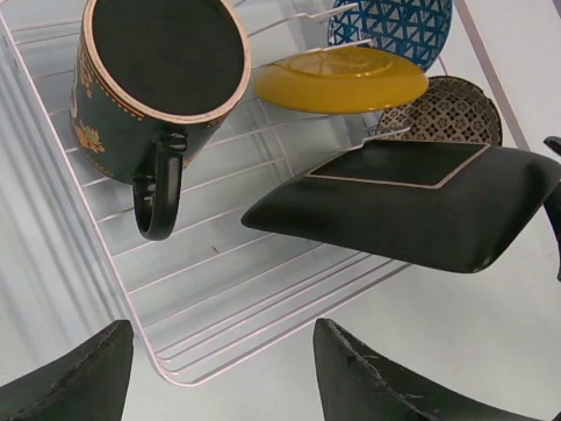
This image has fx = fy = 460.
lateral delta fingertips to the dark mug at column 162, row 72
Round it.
0.03 meters to the left to line up with the dark mug at column 162, row 72.
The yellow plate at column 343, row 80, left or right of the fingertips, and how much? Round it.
Approximately 0.09 meters to the right.
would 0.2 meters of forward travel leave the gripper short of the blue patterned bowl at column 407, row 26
Yep
